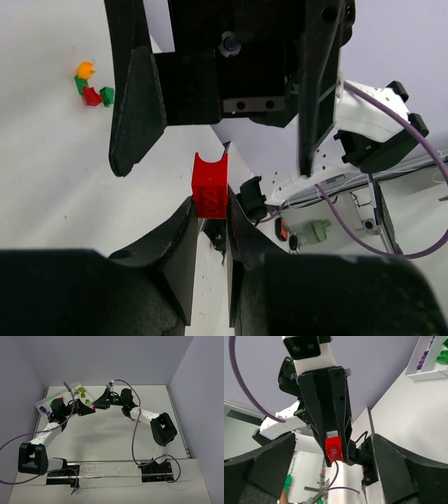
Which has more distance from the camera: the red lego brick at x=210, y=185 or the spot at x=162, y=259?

The red lego brick at x=210, y=185

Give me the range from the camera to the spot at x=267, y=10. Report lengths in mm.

154 mm

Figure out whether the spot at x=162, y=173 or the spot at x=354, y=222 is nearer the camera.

The spot at x=162, y=173

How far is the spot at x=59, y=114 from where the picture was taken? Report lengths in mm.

394 mm

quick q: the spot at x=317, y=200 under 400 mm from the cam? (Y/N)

N

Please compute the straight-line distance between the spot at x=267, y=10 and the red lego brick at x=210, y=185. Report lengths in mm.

108 mm

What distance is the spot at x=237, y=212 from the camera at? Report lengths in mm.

117 mm

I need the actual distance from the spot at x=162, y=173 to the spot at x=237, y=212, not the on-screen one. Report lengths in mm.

451 mm

